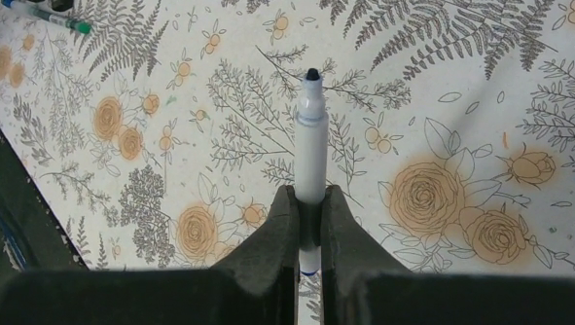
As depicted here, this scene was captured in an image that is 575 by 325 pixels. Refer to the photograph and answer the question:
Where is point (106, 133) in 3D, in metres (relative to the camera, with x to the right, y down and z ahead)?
(-0.162, -0.026, 0.386)

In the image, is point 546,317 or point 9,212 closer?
point 546,317

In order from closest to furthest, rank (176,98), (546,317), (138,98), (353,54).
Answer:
(546,317) < (353,54) < (176,98) < (138,98)

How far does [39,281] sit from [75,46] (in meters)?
0.448

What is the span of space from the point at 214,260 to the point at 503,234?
0.193 m

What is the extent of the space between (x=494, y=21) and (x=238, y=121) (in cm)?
17.8

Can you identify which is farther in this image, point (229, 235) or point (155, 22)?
point (155, 22)

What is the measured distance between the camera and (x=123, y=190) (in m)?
0.369

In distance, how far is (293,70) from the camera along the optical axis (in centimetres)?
28.4

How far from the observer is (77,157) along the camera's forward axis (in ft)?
1.336

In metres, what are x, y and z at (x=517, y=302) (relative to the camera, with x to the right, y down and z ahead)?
(0.018, 0.011, 0.032)

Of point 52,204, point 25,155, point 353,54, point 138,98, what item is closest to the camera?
point 353,54

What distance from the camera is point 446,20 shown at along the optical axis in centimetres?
23.1

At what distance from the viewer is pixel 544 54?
0.666 feet

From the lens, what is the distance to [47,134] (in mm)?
437

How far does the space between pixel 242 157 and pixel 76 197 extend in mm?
196

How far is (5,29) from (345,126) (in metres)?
0.459

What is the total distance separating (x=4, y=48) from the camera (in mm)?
500

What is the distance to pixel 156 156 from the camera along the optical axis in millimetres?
349

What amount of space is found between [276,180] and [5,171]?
1.159 feet

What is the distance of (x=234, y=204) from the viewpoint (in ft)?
0.994

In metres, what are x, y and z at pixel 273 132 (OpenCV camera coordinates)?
(-0.009, -0.021, 0.289)

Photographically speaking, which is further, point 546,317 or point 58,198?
point 58,198
